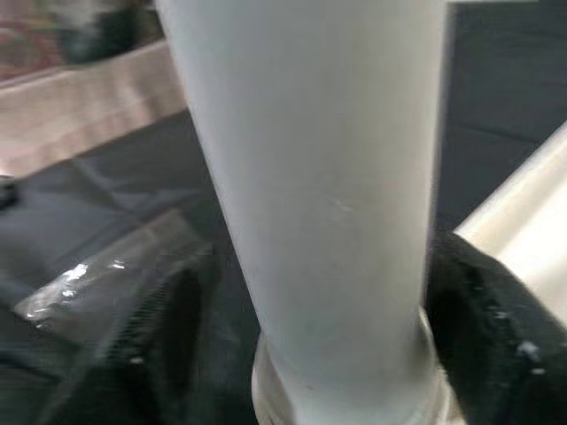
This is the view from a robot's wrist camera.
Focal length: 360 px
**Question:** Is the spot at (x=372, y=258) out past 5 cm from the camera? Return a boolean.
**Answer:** true

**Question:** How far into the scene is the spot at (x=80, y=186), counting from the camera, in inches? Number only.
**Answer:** 13.0

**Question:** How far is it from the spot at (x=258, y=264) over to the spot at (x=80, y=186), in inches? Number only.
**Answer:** 12.6

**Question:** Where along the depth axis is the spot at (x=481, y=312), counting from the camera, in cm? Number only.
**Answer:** 6.6

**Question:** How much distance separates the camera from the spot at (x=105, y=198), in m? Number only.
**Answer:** 0.306

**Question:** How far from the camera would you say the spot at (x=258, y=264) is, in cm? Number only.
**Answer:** 7.0

